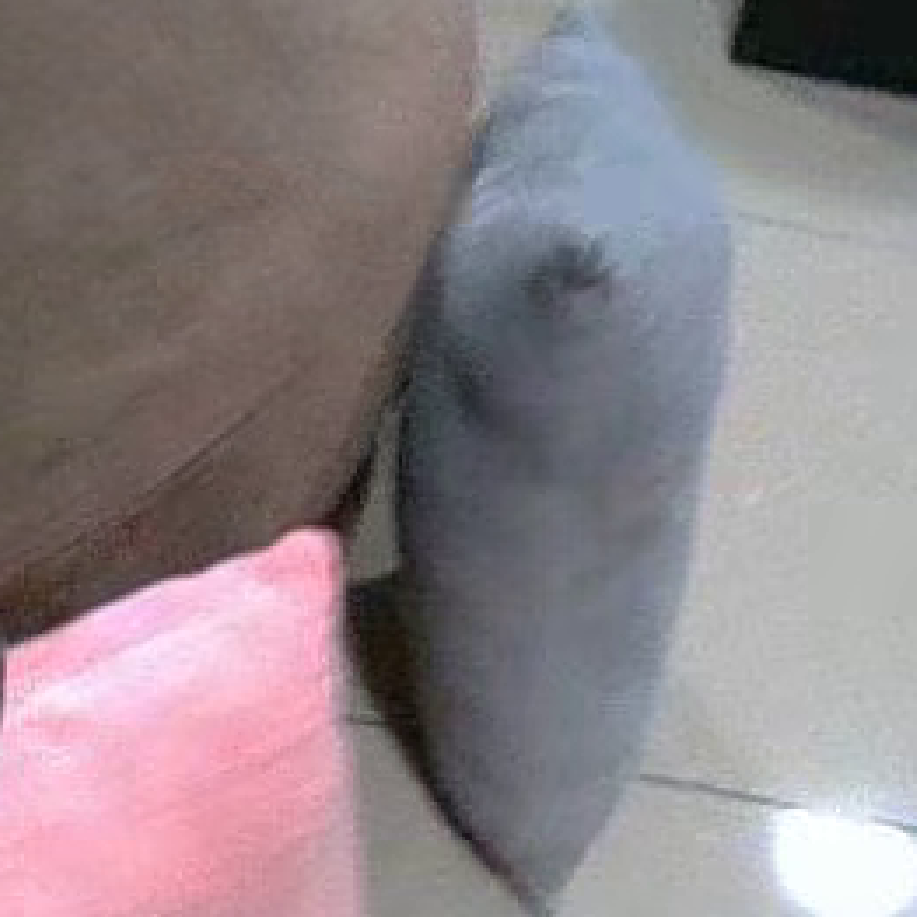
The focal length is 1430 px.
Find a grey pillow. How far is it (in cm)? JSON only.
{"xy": [554, 439], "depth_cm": 59.0}
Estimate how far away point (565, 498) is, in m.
0.612
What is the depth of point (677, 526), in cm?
66.6
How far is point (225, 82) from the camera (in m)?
0.570
